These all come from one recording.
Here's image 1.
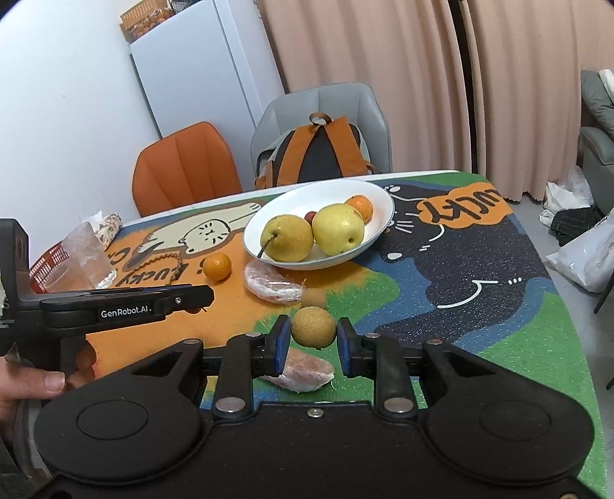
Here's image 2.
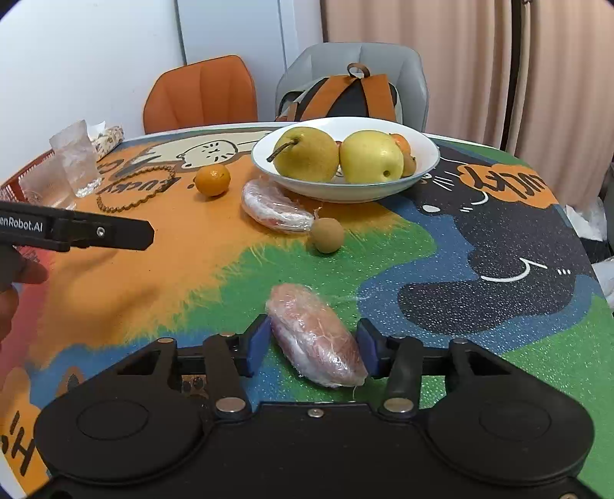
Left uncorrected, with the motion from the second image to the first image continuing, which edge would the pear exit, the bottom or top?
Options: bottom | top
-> bottom
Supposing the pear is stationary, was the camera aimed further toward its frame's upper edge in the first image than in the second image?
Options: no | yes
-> yes
